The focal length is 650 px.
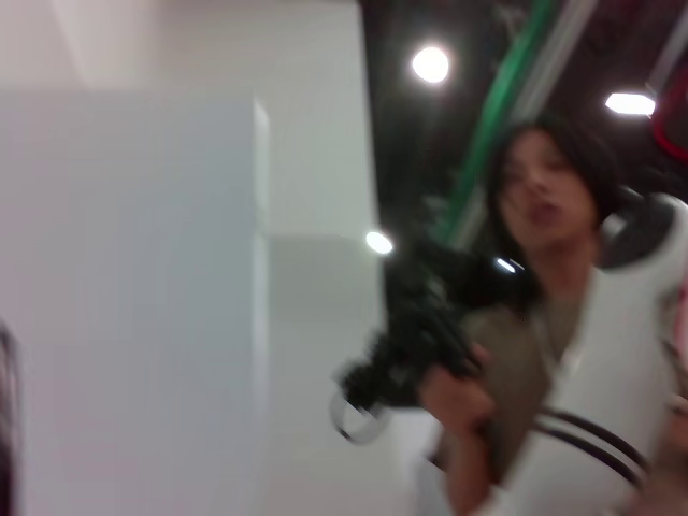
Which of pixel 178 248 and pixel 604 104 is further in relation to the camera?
pixel 604 104

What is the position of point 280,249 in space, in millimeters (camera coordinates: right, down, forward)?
(-196, -39, 2246)

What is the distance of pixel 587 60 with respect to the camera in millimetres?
3456

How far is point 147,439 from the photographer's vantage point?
77.9 cm

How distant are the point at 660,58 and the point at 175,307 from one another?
332.7 centimetres

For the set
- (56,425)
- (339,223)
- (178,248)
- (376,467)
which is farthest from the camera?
(339,223)

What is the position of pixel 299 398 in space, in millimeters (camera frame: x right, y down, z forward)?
(-116, 424, 2022)

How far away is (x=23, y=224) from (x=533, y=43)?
2859 millimetres

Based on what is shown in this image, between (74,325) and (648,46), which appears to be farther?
(648,46)

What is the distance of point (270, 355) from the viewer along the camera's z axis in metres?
2.09

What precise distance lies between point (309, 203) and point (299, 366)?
1.943 ft

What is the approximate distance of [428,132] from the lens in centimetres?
442.1

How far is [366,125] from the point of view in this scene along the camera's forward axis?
2.47 metres

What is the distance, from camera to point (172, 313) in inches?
33.56

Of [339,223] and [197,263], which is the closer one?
[197,263]

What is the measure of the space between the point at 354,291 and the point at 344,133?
639mm

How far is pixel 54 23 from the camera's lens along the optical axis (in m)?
1.33

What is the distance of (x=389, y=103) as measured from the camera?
167.25 inches

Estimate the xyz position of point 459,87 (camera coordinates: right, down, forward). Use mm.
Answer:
(750, -1064, 4025)

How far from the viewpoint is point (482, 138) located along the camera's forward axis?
395.7 centimetres

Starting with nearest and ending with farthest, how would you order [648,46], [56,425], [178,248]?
[56,425] → [178,248] → [648,46]

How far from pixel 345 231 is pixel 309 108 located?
0.55 metres

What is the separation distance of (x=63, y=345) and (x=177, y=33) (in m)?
2.06
